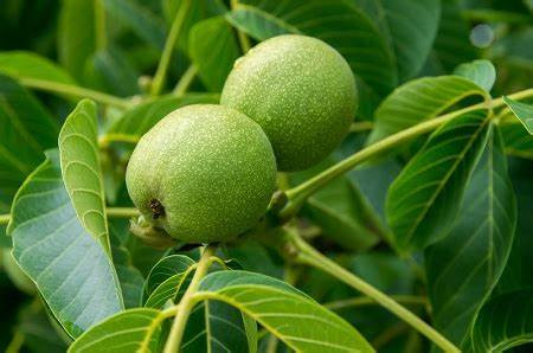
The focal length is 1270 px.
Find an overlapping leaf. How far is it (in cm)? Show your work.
Pixel: (473, 245)
Opposite edges: (447, 335), (496, 129)
Apparent size = √((496 − 447)² + (335 − 129)²) = 212 px
Real size ≈ 7.6 cm
Distance from the camera = focal length × real size ÷ apparent size = 1270 × 7.6 ÷ 212 = 45.5 cm
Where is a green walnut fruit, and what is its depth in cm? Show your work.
Pixel: (203, 173)
Opposite edges: (127, 186), (275, 161)
Apparent size = √((275 − 127)² + (186 − 161)²) = 150 px
Real size ≈ 4.6 cm
Distance from the camera = focal length × real size ÷ apparent size = 1270 × 4.6 ÷ 150 = 38.9 cm
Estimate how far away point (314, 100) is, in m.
0.411
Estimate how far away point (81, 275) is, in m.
0.396
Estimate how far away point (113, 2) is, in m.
0.590
